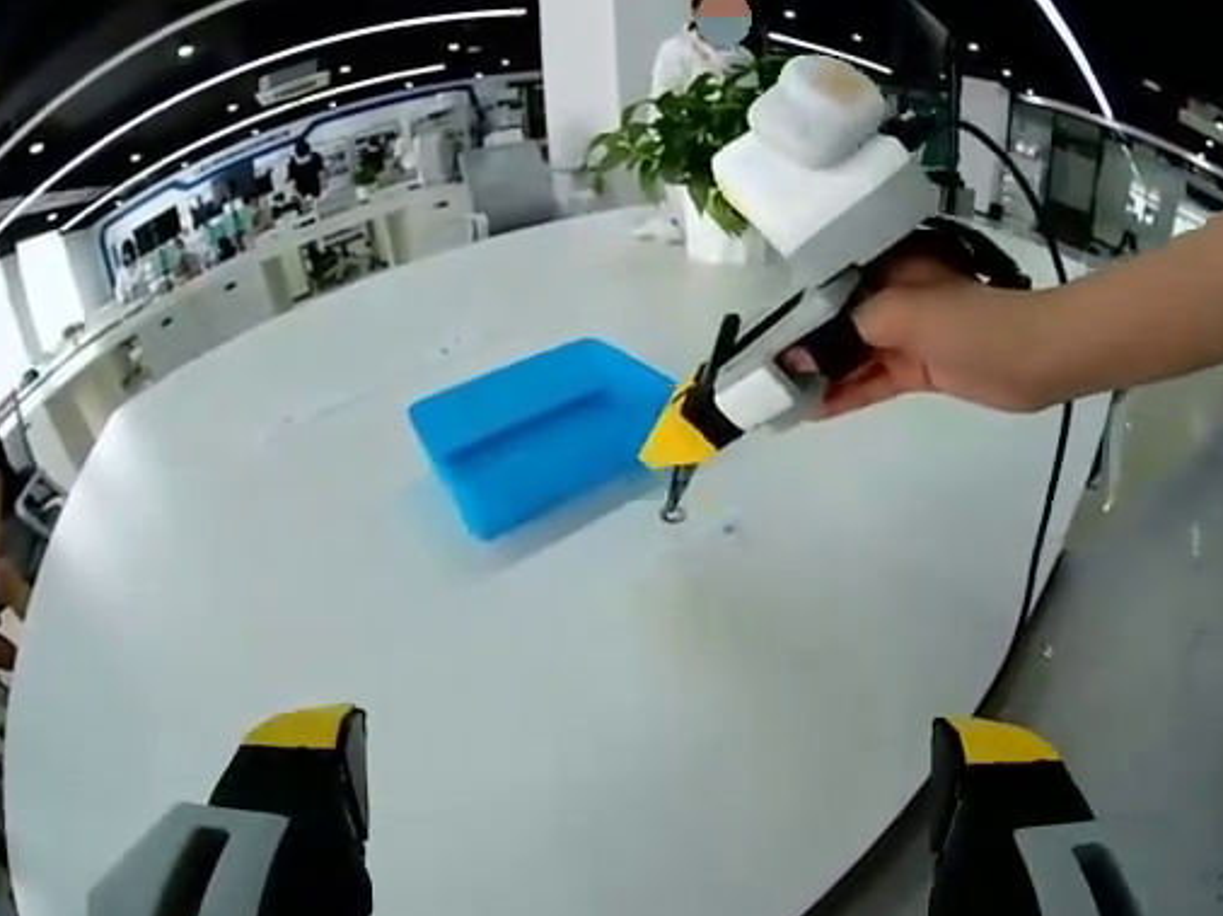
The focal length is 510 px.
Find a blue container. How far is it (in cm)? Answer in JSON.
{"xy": [494, 448], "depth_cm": 38.8}
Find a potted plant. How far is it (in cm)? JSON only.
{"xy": [670, 134], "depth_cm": 61.7}
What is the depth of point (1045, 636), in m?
0.227
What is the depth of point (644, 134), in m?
0.648
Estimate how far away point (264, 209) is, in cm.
311.6
